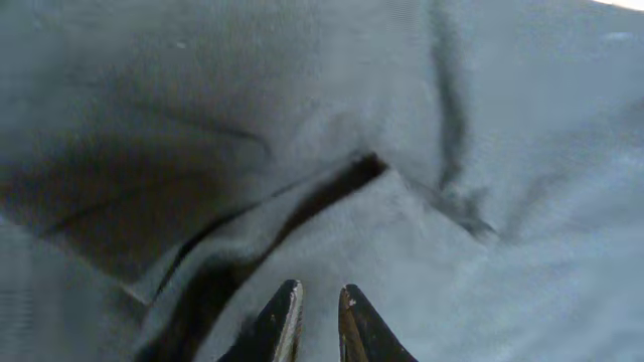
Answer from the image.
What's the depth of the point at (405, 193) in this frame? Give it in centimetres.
16.6 cm.
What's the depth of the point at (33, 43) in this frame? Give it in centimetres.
12.1 cm.
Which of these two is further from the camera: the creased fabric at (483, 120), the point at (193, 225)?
The creased fabric at (483, 120).
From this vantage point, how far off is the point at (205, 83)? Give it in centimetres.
13.8 cm.
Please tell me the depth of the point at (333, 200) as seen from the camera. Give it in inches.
6.2 in.
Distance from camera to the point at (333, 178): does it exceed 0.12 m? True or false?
True.
